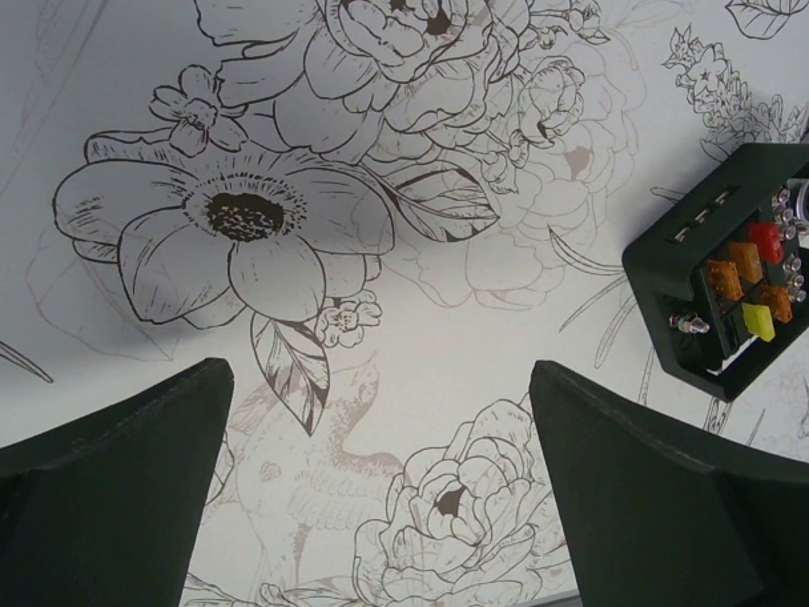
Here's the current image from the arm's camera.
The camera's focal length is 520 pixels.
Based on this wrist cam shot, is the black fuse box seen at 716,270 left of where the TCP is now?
no
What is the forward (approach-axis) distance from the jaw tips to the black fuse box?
Around 6.6 cm forward.
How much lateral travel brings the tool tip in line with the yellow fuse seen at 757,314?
Estimate: 17.4 cm right.
